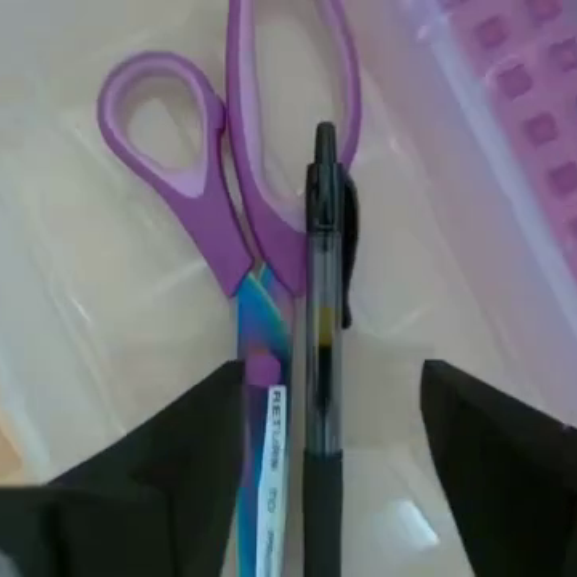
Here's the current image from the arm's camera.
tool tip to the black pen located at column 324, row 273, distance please 36 mm.
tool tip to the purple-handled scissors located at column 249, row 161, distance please 66 mm.
